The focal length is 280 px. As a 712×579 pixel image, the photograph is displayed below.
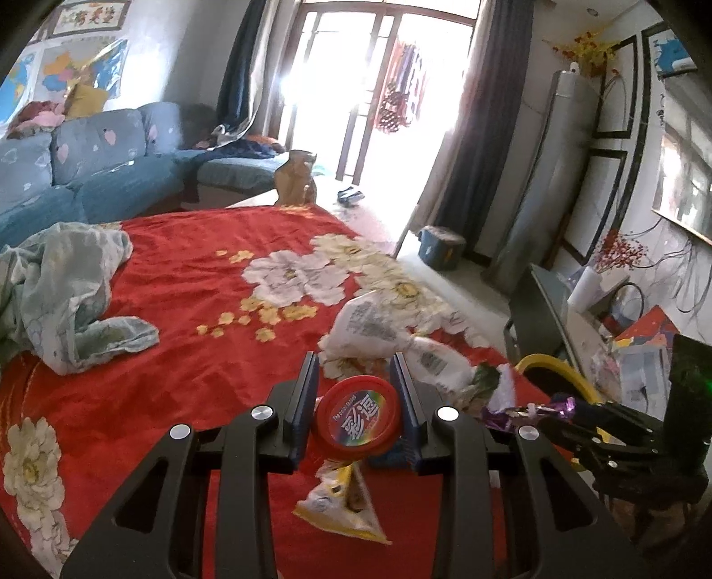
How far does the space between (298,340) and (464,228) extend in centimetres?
201.1

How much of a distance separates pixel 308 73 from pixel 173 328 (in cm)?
282.2

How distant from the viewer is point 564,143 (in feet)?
4.065

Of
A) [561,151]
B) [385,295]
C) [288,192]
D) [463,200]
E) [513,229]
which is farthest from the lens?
[463,200]

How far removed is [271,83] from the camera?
203.8 centimetres

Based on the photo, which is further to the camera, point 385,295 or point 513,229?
point 513,229

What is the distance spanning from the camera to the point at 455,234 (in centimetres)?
196.6

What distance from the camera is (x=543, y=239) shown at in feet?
5.317

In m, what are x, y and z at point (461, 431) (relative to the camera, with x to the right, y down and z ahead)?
(0.029, 0.039, 0.065)

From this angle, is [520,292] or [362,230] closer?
[362,230]

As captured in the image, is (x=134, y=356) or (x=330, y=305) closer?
(x=134, y=356)

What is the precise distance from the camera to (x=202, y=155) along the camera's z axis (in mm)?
1724

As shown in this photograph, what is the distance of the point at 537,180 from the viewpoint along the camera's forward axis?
4.838 ft

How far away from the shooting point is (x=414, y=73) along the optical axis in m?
2.110

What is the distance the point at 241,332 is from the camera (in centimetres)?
29.5

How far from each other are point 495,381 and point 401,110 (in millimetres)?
2987

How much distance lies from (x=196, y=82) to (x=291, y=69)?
1162 millimetres

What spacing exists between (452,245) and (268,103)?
7.152 ft

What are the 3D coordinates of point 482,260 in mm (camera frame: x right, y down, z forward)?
(1056, -240, 2126)

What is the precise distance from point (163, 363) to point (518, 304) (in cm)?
150.3

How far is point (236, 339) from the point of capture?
28.5 cm

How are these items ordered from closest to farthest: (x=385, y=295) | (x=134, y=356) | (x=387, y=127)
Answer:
(x=134, y=356)
(x=385, y=295)
(x=387, y=127)

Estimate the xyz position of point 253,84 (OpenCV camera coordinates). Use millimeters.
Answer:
(-945, -1910, 1909)
